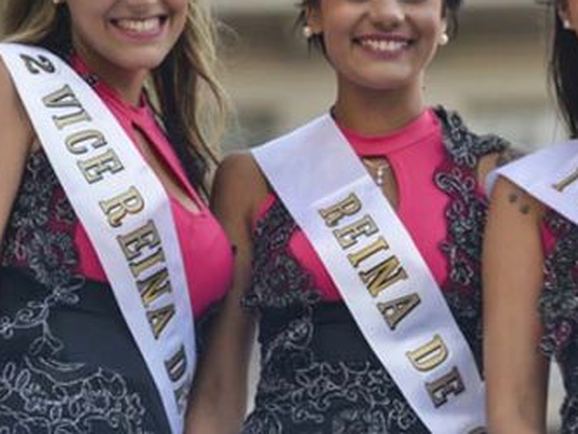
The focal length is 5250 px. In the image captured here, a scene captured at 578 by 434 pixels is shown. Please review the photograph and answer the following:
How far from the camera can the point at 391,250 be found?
27.5ft

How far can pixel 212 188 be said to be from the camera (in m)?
8.74

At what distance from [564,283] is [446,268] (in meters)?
0.38

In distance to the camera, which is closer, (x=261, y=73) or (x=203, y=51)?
(x=203, y=51)

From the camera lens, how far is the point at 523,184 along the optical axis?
8185 mm

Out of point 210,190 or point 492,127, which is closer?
point 210,190

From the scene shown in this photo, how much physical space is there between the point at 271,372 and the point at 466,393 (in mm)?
323

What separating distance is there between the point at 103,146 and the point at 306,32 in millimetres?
636

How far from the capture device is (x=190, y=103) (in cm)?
889

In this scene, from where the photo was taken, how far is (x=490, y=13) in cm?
2439

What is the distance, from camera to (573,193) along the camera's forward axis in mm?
8148

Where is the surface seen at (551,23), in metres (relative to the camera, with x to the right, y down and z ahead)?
(0.43, -0.32, 8.57)

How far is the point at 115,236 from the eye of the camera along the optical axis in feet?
26.9

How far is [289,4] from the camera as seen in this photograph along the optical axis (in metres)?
24.1

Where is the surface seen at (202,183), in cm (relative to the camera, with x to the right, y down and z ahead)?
(-14, -6, 877)

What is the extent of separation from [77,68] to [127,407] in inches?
31.1

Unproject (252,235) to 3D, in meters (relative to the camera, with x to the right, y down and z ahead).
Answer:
(-0.06, 0.03, 8.59)

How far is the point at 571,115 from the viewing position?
854 cm

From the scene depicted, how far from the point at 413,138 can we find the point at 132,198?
556mm

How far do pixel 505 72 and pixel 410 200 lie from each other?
16052 mm
